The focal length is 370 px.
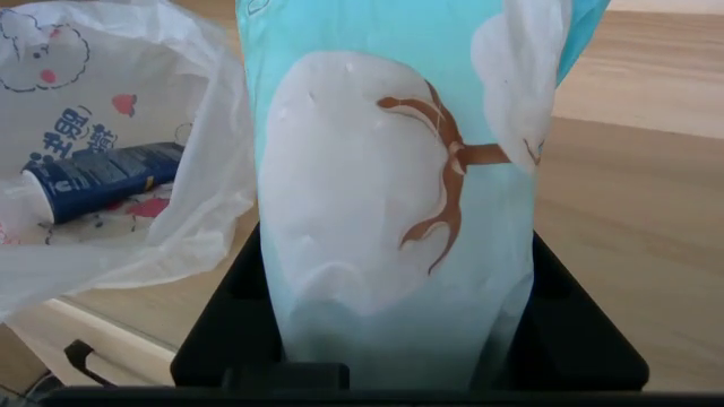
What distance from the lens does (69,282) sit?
21.6 cm

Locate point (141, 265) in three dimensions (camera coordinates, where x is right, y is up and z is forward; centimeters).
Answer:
(-15.3, -4.2, 26.2)

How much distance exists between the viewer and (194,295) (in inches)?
11.68

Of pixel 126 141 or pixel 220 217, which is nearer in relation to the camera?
pixel 220 217

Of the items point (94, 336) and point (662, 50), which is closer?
point (94, 336)

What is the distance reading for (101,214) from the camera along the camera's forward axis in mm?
364

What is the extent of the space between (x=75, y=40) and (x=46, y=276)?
299 mm

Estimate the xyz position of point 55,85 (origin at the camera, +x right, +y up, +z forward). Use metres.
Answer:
(-0.326, 0.130, 0.397)

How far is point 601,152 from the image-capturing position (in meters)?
0.479

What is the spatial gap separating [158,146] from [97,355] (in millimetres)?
231

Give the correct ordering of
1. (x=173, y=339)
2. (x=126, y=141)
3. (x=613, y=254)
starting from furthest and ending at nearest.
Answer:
1. (x=126, y=141)
2. (x=613, y=254)
3. (x=173, y=339)

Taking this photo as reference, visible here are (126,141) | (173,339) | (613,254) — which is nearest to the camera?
(173,339)

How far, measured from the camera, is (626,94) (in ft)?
1.623

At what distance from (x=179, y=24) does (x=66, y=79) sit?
170 mm

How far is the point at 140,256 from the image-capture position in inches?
10.28

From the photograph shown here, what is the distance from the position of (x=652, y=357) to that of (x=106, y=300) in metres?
0.410

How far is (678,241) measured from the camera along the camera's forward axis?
35.2 cm

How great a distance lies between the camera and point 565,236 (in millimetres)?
353

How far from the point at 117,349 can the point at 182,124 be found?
30.2 cm

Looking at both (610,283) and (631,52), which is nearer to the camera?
(610,283)

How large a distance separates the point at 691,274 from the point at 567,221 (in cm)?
10.4

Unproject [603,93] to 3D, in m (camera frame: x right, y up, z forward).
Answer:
(0.333, 0.154, 0.503)

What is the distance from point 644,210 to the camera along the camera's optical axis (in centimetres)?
38.8
